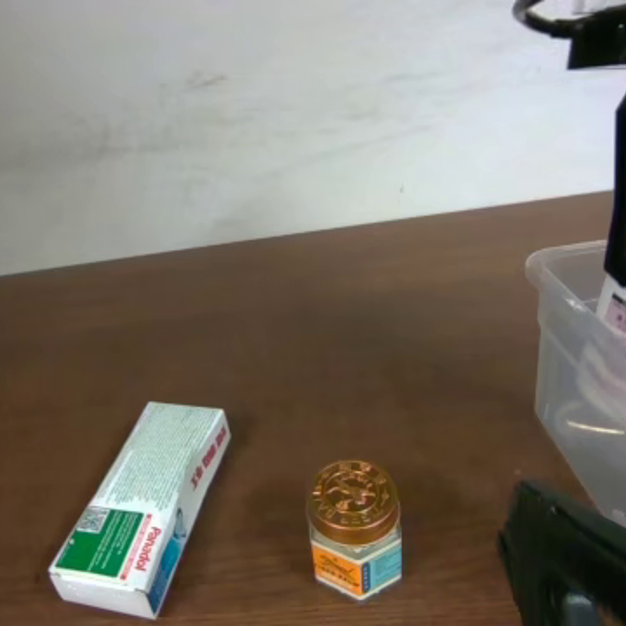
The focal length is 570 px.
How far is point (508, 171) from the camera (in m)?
0.585
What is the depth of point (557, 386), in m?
0.285
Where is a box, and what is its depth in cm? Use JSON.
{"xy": [113, 567], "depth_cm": 25.1}
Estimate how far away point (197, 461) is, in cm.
30.6
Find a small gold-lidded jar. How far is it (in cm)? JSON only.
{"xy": [352, 498], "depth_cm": 23.9}
